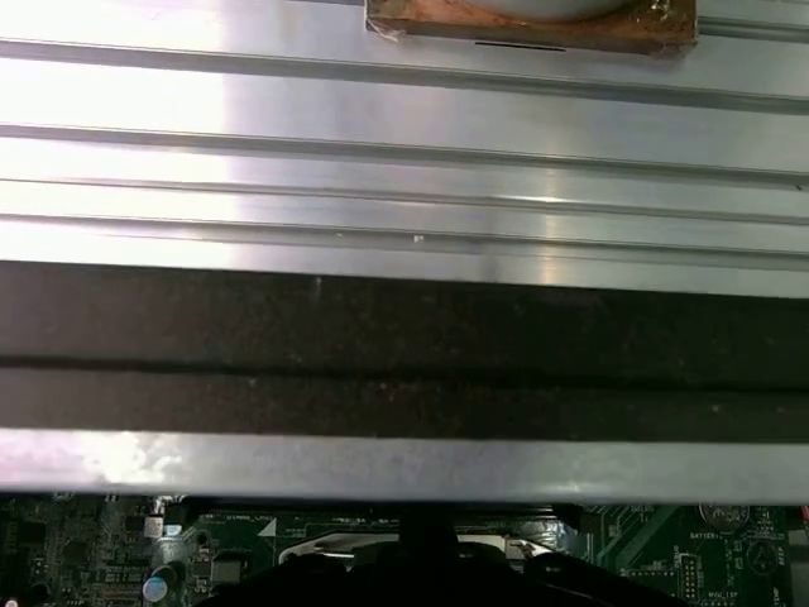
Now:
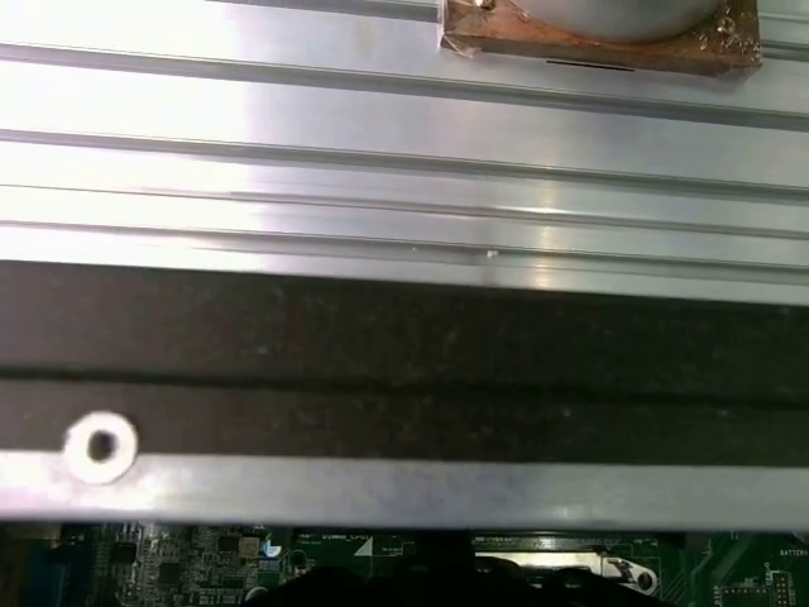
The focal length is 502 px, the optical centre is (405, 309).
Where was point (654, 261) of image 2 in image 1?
[585, 244]
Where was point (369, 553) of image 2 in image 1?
[273, 533]
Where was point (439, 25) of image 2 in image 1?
[362, 9]
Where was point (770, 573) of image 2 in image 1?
[679, 556]
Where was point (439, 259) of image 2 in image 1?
[363, 245]
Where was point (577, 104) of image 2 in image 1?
[506, 86]
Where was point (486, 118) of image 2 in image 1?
[412, 102]
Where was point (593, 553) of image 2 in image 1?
[498, 535]
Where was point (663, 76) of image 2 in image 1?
[596, 55]
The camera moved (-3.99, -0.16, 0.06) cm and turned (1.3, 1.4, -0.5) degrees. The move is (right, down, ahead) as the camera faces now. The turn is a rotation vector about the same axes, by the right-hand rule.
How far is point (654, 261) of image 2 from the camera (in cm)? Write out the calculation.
Match in image 1: (585, 244)
Lens distortion: small
Without the rotation = (585, 244) rotated by (-1.3, -1.4, 0.5) degrees = (571, 258)
Parallax in x = 571 - 654 = -83 px
Pixels from centre = 571 - 405 = 166 px
Depth = (focal length · move right - pixels from centre · move ahead) / parallax = (502 · (-3.99) - 166 · 0.06) / (-83) = (-2002.98 - 9.96) / (-83) = -2012.94 / (-83) = 24.3 cm
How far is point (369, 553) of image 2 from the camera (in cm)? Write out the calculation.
Match in image 1: (273, 533)
Lens distortion: small
Without the rotation = (273, 533) rotated by (-1.3, -1.4, 0.5) degrees = (256, 547)
Parallax in x = 256 - 369 = -113 px
Pixels from centre = 256 - 405 = -149 px
Depth = (focal length · move right - pixels from centre · move ahead) / parallax = (502 · (-3.99) - (-149) · 0.06) / (-113) = (-2002.98 - (-8.94)) / (-113) = -1994.04 / (-113) = 17.6 cm
